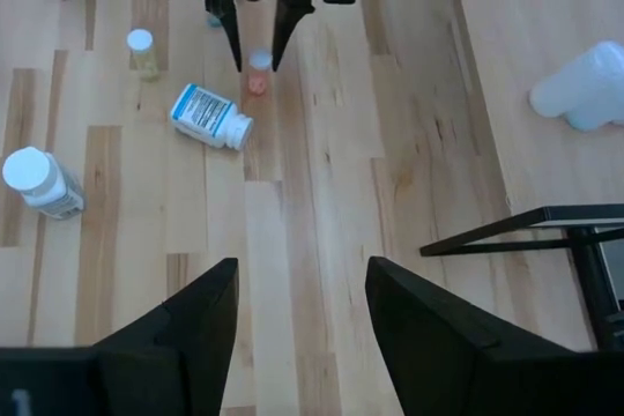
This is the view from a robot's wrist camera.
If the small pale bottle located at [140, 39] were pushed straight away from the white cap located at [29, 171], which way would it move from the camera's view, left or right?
right
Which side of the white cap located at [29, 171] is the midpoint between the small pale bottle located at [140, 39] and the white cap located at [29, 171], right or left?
right
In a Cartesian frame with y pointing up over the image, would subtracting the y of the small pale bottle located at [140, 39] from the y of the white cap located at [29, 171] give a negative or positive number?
negative
